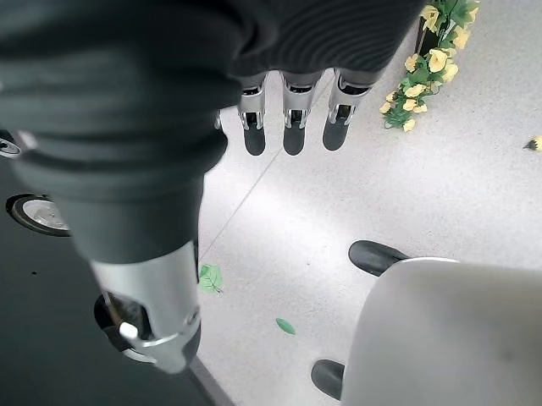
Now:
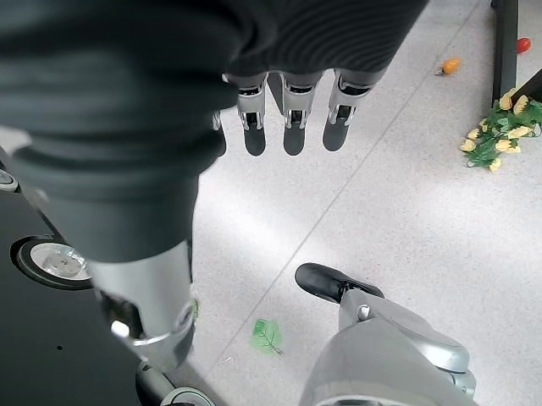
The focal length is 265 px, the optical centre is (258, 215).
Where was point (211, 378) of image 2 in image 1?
hidden
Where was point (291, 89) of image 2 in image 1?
on the gripper
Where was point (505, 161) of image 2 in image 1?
[419, 122]
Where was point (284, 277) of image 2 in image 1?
[228, 229]
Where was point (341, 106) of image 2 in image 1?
on the gripper
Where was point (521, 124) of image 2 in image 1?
[418, 83]
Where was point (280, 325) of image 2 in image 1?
[222, 269]
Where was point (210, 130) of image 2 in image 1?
on the gripper
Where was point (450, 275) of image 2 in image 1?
[362, 226]
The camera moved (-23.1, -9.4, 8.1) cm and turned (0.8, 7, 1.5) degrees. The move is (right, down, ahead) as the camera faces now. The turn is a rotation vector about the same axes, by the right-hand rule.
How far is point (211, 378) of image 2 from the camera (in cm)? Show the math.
In image 1: hidden, so can't triangulate
Estimated depth ≈ 63.6 cm
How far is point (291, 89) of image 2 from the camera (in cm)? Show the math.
In image 1: it moves with the camera, so can't triangulate
Estimated depth ≈ 14.6 cm
